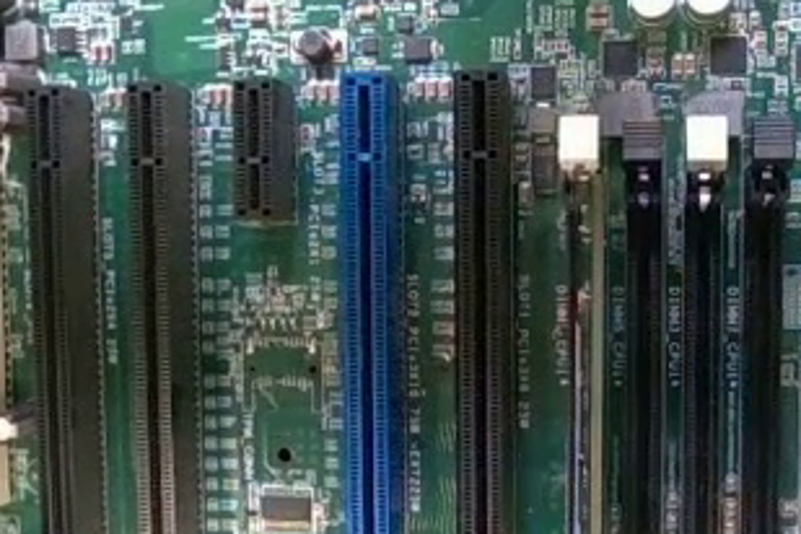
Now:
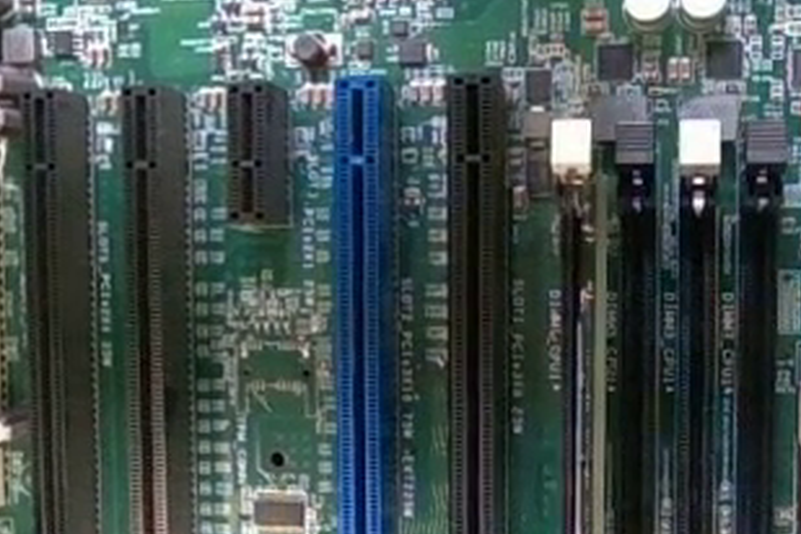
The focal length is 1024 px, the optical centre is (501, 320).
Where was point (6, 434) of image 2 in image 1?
[12, 431]
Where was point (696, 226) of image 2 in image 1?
[701, 222]
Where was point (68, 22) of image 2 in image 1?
[71, 18]
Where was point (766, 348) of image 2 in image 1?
[770, 342]
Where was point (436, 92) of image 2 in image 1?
[442, 88]
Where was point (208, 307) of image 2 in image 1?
[214, 303]
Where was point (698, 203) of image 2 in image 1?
[704, 199]
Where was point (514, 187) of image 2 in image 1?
[520, 183]
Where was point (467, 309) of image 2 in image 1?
[475, 305]
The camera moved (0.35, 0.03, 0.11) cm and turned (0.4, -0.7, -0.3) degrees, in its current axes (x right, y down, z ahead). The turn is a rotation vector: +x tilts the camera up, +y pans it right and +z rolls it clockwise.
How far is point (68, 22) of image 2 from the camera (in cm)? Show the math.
Match in image 1: (71, 18)
Lens distortion: small
Corrected for the turn = (71, 18) rotated by (-0.4, 0.7, 0.3) degrees = (88, 25)
Disparity in x = 88 − 68 = 20 px
Pixels from centre = 88 − 501 = -413 px
Depth = (focal length × move right − pixels from centre × move ahead) ÷ disparity = (1024 × 0.35 − (-413) × 0.11) ÷ 20 = (358.4 − (-45.43)) ÷ 20 = 403.83 ÷ 20 = 20.2 cm
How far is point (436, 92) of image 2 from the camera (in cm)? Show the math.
Match in image 1: (442, 88)
Lens distortion: small
Corrected for the turn = (442, 88) rotated by (-0.4, 0.7, 0.3) degrees = (456, 95)
Disparity in x = 456 − 436 = 20 px
Pixels from centre = 456 − 501 = -45 px
Depth = (focal length × move right − pixels from centre × move ahead) ÷ disparity = (1024 × 0.35 − (-45) × 0.11) ÷ 20 = (358.4 − (-4.95)) ÷ 20 = 363.35 ÷ 20 = 18.2 cm
